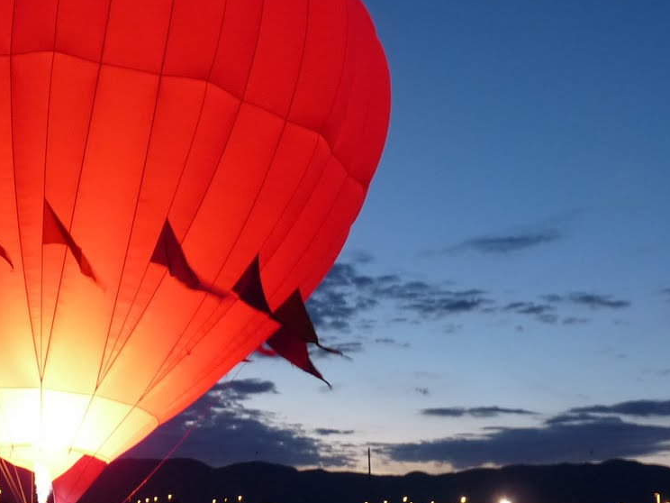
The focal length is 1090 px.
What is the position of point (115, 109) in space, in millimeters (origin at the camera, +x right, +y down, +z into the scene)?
(-2834, -1847, 13933)

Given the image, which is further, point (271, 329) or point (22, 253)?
point (271, 329)

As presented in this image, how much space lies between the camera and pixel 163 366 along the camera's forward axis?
15.7 meters

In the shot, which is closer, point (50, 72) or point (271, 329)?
point (50, 72)

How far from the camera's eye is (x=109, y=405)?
15.4 meters

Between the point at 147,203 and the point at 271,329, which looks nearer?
the point at 147,203

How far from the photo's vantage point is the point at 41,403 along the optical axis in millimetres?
14784

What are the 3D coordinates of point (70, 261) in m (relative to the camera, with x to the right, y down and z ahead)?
(-3.53, 0.14, 14.30)

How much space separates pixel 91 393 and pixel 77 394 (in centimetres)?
19

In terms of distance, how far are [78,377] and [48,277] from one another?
60.8 inches

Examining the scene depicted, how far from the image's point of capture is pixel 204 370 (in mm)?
16512

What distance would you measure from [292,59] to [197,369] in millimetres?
4803

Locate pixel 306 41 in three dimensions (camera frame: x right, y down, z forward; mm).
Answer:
(-406, -2929, 15383)

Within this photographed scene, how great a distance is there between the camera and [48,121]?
1376 centimetres

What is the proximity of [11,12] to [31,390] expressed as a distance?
5178mm

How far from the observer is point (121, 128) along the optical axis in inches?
550

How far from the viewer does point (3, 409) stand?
15039 mm

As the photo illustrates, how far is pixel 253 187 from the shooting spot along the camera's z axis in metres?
15.0

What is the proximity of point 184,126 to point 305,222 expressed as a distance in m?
2.87

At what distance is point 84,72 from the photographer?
13778mm

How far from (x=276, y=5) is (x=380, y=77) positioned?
3.07 m
